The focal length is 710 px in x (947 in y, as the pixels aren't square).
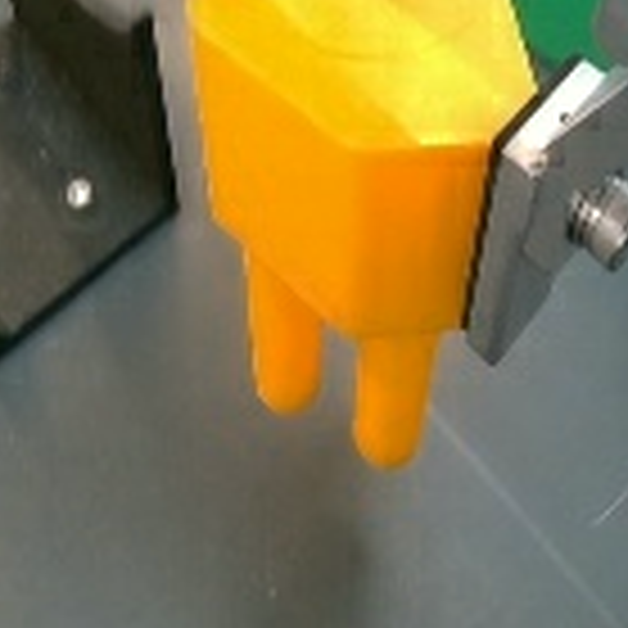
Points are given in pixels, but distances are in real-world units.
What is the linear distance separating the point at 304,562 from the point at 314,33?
14.5cm

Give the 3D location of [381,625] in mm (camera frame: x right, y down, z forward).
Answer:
(22, 75, 225)

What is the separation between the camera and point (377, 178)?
0.118 m

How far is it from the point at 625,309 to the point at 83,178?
8.85 inches

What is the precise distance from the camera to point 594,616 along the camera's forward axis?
0.227 metres

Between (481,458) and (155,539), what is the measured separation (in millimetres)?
115

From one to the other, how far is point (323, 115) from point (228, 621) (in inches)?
5.80

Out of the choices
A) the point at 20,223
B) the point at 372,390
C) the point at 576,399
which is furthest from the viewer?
the point at 20,223

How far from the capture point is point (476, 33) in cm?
12.9

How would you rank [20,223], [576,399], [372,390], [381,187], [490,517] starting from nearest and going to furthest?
[381,187] → [372,390] → [490,517] → [576,399] → [20,223]

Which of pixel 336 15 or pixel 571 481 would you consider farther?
pixel 571 481

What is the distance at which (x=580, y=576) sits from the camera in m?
0.233

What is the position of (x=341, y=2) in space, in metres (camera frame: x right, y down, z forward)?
(0.005, -0.044, 0.133)

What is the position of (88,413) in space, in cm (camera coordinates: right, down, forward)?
(-8.1, 2.7, 25.5)

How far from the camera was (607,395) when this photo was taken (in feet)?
0.862

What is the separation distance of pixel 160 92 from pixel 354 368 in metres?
0.104

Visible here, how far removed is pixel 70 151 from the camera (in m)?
0.299

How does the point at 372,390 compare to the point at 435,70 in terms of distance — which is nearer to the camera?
the point at 435,70

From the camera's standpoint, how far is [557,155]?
0.339 feet

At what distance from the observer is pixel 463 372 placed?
10.45 inches

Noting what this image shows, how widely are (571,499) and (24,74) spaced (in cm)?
26.6

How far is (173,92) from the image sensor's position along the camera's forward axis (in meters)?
0.326

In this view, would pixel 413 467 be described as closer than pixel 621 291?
Yes
